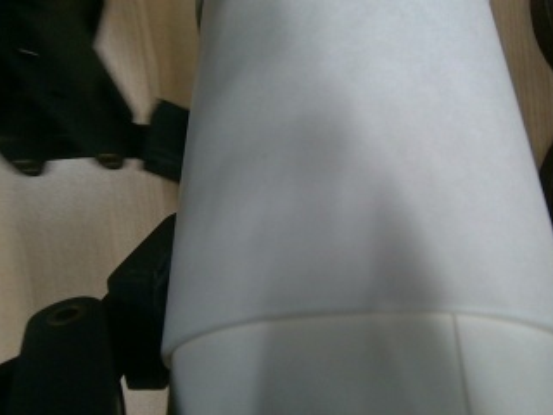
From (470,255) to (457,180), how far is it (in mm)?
13

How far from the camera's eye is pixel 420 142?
0.062 meters

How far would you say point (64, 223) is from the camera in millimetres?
168

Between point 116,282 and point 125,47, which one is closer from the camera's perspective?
point 116,282

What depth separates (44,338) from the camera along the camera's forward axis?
71mm

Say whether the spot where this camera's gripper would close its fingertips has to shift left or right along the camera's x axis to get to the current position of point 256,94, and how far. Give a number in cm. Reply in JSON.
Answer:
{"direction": "left", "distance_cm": 2.2}

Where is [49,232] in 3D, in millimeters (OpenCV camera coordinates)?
(-96, 11, 168)

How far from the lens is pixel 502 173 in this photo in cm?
6.5

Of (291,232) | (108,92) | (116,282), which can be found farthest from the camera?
(108,92)

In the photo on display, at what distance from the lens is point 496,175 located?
64mm

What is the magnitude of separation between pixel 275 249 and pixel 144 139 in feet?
0.250

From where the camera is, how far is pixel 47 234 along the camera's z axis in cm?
16.8

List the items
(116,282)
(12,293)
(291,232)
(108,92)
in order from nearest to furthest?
(291,232), (116,282), (108,92), (12,293)

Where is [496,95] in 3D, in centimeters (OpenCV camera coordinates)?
(4.4, -2.2, 7.2)

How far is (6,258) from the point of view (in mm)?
167

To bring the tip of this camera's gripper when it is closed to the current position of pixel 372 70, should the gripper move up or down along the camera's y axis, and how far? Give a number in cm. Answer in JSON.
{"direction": "up", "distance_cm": 3.1}

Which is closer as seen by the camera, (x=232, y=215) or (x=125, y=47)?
(x=232, y=215)

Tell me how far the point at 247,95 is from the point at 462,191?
0.139ft

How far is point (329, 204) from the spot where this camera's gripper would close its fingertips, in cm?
5.2

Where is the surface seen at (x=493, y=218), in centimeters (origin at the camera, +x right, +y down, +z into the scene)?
(3.7, 0.2, 6.1)

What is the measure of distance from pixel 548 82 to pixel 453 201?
0.167 m

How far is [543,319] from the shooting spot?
58 mm

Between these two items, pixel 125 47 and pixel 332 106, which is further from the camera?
pixel 125 47

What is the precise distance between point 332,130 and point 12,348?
0.572ft

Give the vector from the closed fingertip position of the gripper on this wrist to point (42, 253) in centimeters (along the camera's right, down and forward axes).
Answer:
(-11.7, 1.3, 5.6)

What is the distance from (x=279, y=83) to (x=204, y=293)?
39 millimetres

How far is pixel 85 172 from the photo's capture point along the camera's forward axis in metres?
0.168
